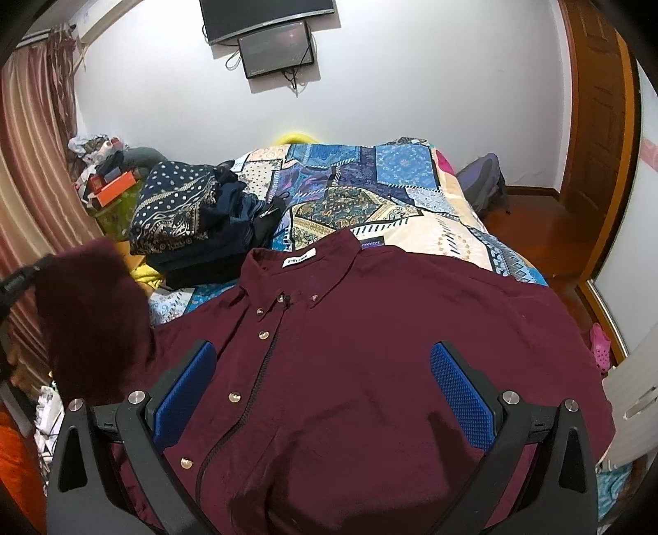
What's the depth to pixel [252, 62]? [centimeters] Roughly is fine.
102 cm
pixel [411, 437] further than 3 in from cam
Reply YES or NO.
YES
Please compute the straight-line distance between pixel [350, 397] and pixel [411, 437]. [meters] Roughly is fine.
0.06 m
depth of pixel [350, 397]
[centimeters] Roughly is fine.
19 cm
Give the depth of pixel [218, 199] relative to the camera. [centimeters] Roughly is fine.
43 cm
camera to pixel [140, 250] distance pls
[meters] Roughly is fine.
0.42 m
